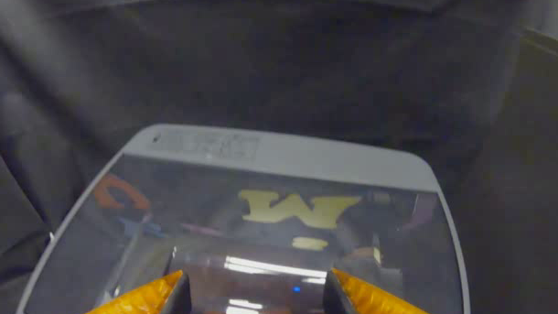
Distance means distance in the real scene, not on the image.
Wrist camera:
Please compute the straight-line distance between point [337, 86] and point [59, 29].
about 37.9 cm
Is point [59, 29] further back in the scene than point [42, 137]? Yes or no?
no
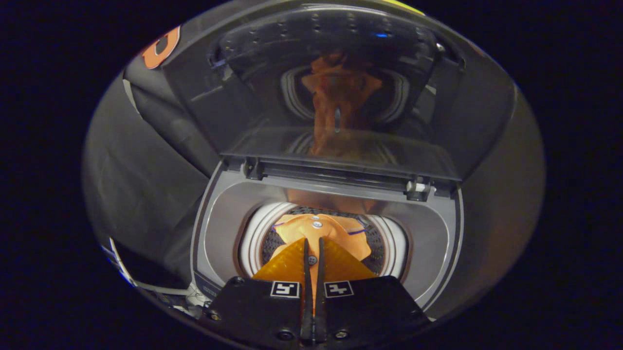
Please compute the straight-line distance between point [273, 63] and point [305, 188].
about 15.2 cm
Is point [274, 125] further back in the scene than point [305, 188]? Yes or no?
no
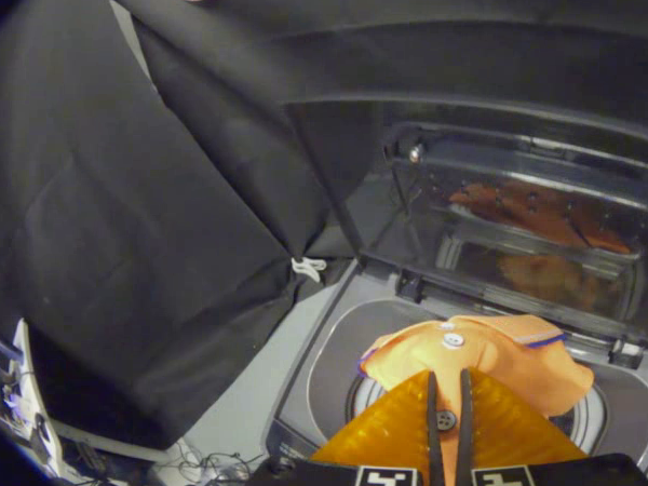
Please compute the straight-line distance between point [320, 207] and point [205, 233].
about 39.6 cm
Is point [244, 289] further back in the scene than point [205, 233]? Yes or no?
yes
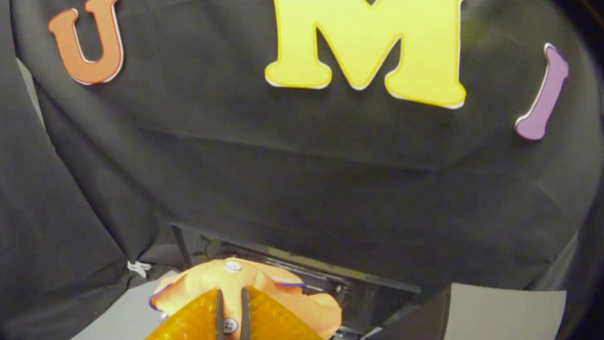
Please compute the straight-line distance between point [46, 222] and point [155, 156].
about 62.8 cm
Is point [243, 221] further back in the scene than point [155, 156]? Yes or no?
yes
